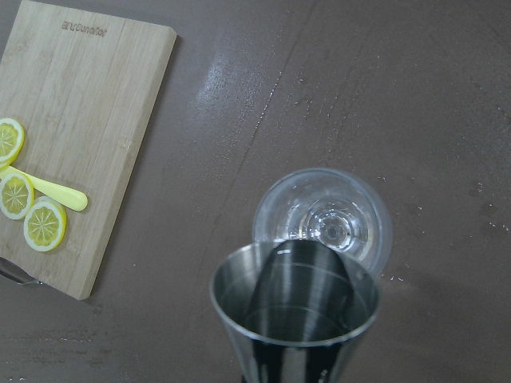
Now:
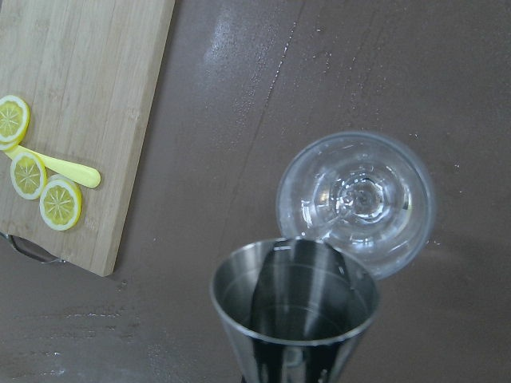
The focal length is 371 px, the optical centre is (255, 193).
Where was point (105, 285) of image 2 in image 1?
[80, 309]
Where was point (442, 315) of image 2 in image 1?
[406, 349]
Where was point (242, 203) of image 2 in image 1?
[222, 233]
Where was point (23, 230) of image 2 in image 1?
[3, 249]
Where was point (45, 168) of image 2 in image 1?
[34, 190]
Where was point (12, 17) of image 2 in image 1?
[18, 47]
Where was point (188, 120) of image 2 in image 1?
[176, 152]
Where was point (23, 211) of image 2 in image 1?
[6, 231]
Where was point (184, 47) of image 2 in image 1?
[179, 86]
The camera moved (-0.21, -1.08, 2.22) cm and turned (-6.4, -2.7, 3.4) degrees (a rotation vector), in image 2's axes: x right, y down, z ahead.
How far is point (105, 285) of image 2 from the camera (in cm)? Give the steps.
In image 1: (80, 309)
Lens distortion: small
Corrected for the turn = (80, 309) rotated by (6.4, 2.7, -3.4) degrees = (111, 272)
Parallax in y = 272 - 285 = -13 px
Pixels from centre = 272 - 193 = 79 px
Depth = (focal length * move down - pixels from centre * move ahead) / parallax = (371 * (-1.08) - 79 * 2.22) / (-13) = (-400.68 - 175.38) / (-13) = -576.06 / (-13) = 44.3 cm
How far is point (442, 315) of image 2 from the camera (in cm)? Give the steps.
In image 1: (406, 349)
Lens distortion: small
Corrected for the turn = (406, 349) rotated by (6.4, 2.7, -3.4) degrees = (428, 295)
Parallax in y = 295 - 315 = -20 px
Pixels from centre = 295 - 193 = 102 px
Depth = (focal length * move down - pixels from centre * move ahead) / parallax = (371 * (-1.08) - 102 * 2.22) / (-20) = (-400.68 - 226.44) / (-20) = -627.12 / (-20) = 31.4 cm
